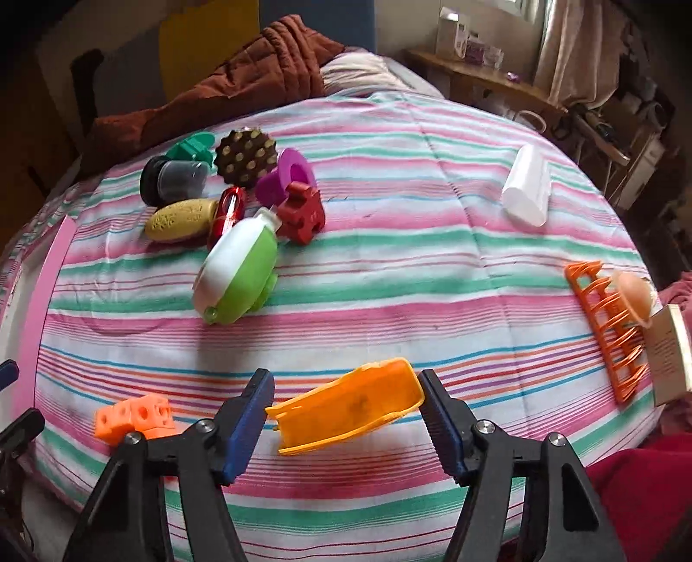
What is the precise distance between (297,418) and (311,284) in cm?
9.4

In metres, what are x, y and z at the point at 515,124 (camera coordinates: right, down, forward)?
(0.337, -0.350, 0.351)

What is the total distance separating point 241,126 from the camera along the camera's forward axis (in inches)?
11.92

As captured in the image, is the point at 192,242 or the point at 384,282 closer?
the point at 384,282

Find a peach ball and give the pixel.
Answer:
[634,294]

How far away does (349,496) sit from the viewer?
10.9 cm

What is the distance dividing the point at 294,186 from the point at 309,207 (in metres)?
0.02

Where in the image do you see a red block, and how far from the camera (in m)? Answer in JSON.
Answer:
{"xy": [303, 212], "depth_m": 0.172}

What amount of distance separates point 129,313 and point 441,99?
0.57 m

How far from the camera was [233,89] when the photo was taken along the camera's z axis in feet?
1.00

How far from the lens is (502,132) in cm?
31.6

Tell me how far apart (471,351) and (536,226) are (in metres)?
0.17

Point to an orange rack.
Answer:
(610, 329)

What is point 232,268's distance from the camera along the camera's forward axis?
126 millimetres

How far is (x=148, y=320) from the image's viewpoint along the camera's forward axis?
162 millimetres

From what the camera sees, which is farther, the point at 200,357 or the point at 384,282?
the point at 384,282

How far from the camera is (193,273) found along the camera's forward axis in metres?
0.18

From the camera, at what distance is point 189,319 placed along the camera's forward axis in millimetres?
164

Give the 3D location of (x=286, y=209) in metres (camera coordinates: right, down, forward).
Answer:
(-0.038, -0.062, 0.166)

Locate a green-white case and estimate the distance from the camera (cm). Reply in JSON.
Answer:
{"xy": [238, 270], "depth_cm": 12.7}

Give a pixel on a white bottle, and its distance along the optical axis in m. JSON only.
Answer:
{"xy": [528, 186], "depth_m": 0.203}

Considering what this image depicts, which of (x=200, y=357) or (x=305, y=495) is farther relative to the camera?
(x=200, y=357)
